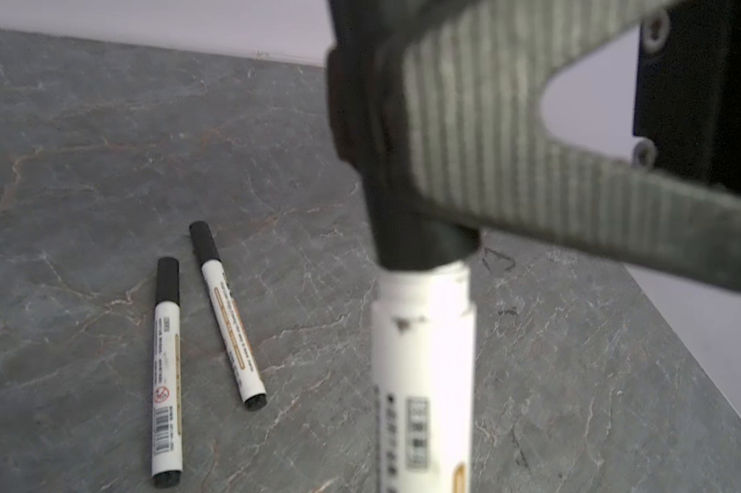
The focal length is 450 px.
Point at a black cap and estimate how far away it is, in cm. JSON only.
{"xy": [169, 267], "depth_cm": 29.3}
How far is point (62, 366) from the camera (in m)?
0.245
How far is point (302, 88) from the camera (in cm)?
48.8
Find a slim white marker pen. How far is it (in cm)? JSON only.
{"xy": [252, 390], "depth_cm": 27.2}
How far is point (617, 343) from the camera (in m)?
0.503
